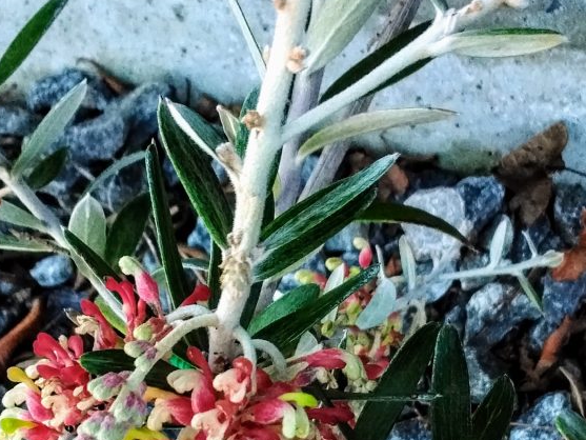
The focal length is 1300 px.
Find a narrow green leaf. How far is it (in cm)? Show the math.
Location: (165, 232)
Endpoints: (148, 147), (180, 303)
Apparent size = √((180 - 148)² + (303 - 147)²) = 159 px
Real size ≈ 4.4 cm
Depth = focal length × real size / apparent size = 1300 × 4.4 / 159 = 36.0 cm
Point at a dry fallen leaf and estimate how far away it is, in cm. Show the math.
Location: (533, 172)
Endpoints: (519, 216), (554, 123)
Apparent size = √((554 - 519)² + (216 - 123)²) = 99 px
Real size ≈ 4.1 cm
Depth = focal length × real size / apparent size = 1300 × 4.1 / 99 = 53.8 cm
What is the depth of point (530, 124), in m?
0.535
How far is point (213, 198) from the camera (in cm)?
34.4
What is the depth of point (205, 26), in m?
0.539
